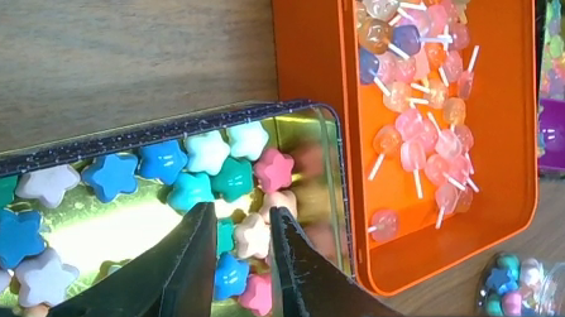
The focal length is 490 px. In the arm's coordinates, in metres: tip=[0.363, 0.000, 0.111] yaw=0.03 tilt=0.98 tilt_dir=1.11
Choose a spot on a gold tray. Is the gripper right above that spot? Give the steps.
Gold tray: pixel (86, 229)
Spot straight below the gripper: (141, 185)
Error right in the picture: about -0.021 m
Error up in the picture: about -0.018 m
Picture right, in the arm's axes = (cos(yaw), sin(yaw)) = (cos(0.03), sin(0.03)) = (1.000, 0.030)
Picture up, in the arm's axes = (-sin(yaw), cos(yaw)) = (-0.030, 1.000)
Move = error right * picture right + error up * picture up = -0.021 * (1.000, 0.030) + (-0.018) * (-0.030, 1.000) = (-0.020, -0.019) m
Target = tip + move = (0.363, 0.000) + (-0.020, -0.019) = (0.343, -0.019) m
Length of the move = sqrt((-0.020)^2 + (-0.019)^2) = 0.028 m
Lined up (within 0.02 m)? 0.028 >= 0.02, so no
